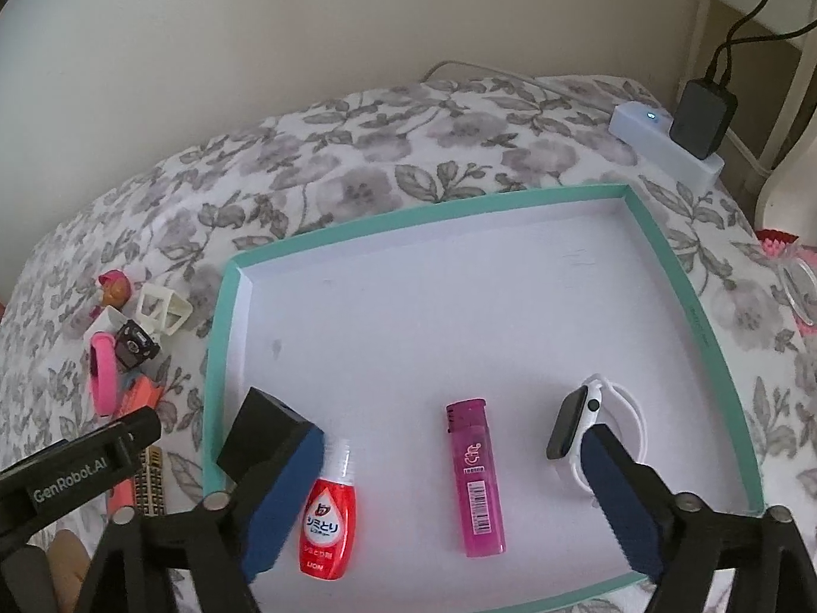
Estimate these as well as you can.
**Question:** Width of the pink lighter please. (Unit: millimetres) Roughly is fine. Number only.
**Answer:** 20

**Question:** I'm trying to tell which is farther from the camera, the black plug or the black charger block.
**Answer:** black plug

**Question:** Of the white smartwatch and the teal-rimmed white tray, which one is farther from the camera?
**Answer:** teal-rimmed white tray

